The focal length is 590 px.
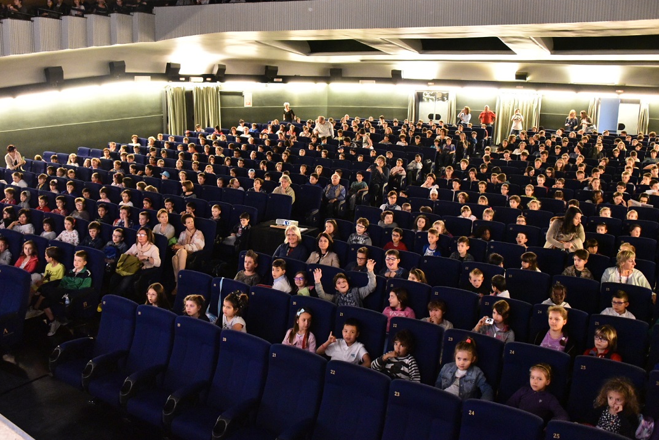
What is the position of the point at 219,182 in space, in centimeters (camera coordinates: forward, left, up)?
(1022, 193, 66)

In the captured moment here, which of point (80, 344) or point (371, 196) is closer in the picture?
point (80, 344)

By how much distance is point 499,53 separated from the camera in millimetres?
16289

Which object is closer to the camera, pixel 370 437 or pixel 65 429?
pixel 370 437

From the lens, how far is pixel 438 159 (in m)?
13.8

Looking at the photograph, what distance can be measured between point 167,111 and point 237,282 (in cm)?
1458

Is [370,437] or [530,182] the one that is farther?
[530,182]

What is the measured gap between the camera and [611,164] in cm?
1243

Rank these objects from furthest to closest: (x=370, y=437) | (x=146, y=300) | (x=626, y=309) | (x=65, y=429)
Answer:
(x=146, y=300) → (x=626, y=309) → (x=65, y=429) → (x=370, y=437)

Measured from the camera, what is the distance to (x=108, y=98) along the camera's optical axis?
16957 millimetres

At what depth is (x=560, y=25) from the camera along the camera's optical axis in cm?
1088

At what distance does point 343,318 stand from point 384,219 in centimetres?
317

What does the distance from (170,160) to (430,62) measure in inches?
524

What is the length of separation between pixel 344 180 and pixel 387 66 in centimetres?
1365

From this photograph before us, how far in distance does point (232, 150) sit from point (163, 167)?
223 centimetres

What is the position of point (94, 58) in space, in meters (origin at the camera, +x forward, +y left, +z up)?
(15.79, 6.40, 4.38)

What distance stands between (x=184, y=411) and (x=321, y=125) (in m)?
12.3

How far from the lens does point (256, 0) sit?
51.1 feet

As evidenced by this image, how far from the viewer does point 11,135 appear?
1436cm

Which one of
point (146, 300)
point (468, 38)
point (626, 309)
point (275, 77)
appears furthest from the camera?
point (275, 77)

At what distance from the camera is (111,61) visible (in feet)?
53.6

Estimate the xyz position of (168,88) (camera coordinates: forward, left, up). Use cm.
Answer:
(1860, 514, 420)

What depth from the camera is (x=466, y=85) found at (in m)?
21.1
